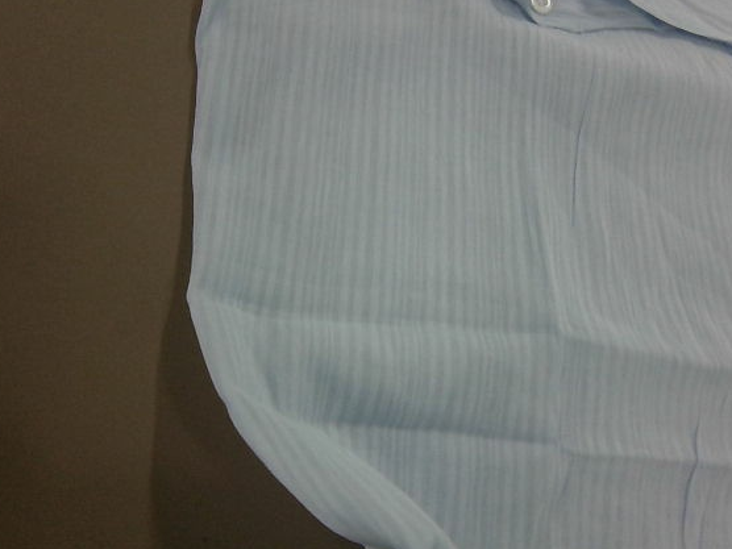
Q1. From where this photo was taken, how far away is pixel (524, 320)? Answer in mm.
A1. around 241 mm

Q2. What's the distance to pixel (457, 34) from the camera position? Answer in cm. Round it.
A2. around 28 cm

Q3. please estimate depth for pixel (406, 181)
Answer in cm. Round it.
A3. around 25 cm

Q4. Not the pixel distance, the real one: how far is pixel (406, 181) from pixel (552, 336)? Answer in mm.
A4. around 86 mm

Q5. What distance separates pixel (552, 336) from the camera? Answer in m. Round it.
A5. around 0.24 m

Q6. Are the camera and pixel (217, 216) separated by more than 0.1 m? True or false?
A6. true

